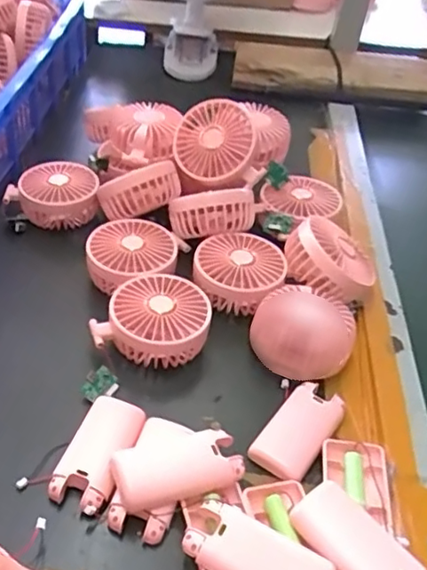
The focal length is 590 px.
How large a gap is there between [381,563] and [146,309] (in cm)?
26.0

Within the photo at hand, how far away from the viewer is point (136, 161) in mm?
652

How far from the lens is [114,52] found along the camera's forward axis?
1085mm

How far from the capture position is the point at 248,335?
0.541 meters

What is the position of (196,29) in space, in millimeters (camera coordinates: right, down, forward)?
(-30, -400, 955)

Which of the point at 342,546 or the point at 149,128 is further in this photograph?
the point at 149,128

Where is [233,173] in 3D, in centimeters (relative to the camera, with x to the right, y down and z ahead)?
(1.8, -11.3, 61.8)

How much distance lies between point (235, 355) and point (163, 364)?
0.068 meters

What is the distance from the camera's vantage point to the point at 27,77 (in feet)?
2.467

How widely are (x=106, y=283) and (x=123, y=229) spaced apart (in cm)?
6.7

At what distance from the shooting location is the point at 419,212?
0.984 metres

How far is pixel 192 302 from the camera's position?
0.527 meters

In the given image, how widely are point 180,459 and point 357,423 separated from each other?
0.539ft

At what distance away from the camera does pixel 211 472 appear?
1.380 feet

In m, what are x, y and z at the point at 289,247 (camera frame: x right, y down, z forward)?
(0.072, -0.035, 0.583)

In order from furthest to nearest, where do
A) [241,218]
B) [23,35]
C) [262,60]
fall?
[262,60]
[23,35]
[241,218]

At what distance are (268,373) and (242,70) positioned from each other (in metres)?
0.578

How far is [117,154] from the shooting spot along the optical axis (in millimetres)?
663

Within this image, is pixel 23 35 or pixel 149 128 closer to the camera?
pixel 149 128

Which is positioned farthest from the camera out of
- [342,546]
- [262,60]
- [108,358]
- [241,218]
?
[262,60]

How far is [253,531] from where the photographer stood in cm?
39.0

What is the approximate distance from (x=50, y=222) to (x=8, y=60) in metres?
0.316

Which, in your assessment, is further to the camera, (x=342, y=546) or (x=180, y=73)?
(x=180, y=73)
